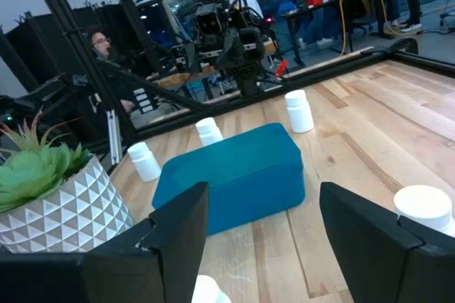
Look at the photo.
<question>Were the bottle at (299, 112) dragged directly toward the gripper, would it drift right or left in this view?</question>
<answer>left</answer>
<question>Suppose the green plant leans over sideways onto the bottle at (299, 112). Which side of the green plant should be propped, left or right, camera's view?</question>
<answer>right</answer>
